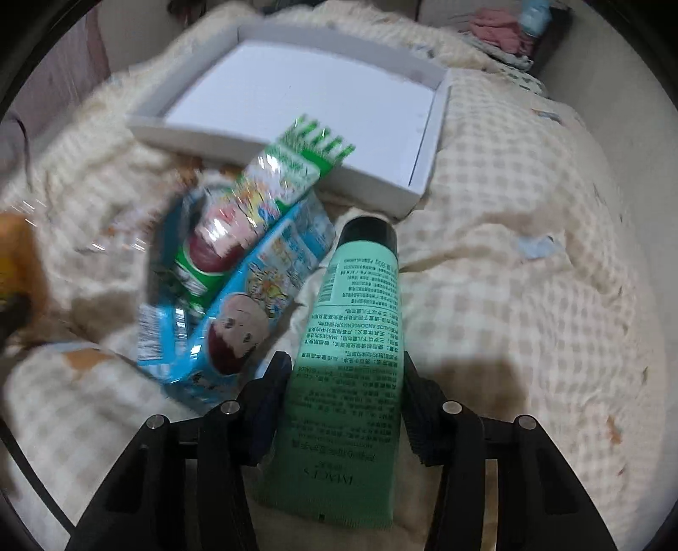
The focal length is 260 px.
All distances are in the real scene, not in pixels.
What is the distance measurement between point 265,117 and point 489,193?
18.7 cm

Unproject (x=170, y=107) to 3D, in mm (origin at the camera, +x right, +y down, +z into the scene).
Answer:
(-174, -186, 173)

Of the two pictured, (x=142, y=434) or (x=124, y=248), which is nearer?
(x=142, y=434)

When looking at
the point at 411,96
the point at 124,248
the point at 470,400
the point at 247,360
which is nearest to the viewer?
the point at 470,400

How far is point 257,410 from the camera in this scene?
2.95 inches

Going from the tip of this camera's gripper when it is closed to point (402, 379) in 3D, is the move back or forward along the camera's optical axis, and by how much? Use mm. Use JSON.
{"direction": "back", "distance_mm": 34}

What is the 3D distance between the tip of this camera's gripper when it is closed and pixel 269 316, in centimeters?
4.4

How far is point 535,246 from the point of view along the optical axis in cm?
14.1

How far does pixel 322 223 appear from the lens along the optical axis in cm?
15.5

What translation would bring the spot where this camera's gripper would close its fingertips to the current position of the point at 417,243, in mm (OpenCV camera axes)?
(42, -63, 14)

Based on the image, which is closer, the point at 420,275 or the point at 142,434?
the point at 142,434

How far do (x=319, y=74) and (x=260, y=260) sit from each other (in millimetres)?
220

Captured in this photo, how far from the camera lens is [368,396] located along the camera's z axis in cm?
8.6

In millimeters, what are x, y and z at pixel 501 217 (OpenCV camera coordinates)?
(98, -45, 134)

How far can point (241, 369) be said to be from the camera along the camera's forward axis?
11.8 centimetres

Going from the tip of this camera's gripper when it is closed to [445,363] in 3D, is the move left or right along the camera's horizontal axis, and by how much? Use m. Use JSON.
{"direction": "right", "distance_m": 0.045}

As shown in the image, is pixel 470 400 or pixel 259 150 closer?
pixel 470 400

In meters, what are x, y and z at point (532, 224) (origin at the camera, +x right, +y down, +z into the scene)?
(0.131, -0.045, 0.141)

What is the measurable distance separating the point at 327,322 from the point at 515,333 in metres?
0.091

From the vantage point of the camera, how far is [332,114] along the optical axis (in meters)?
0.191

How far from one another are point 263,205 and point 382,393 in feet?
0.351

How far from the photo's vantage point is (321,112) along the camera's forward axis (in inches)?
7.47

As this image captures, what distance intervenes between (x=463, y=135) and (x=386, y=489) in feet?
0.720

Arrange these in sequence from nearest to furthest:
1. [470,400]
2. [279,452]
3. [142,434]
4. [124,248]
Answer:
[142,434]
[279,452]
[470,400]
[124,248]

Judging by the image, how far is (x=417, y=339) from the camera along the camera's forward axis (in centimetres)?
11.5

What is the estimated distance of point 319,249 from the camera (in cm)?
15.5

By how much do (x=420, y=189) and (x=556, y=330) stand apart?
126mm
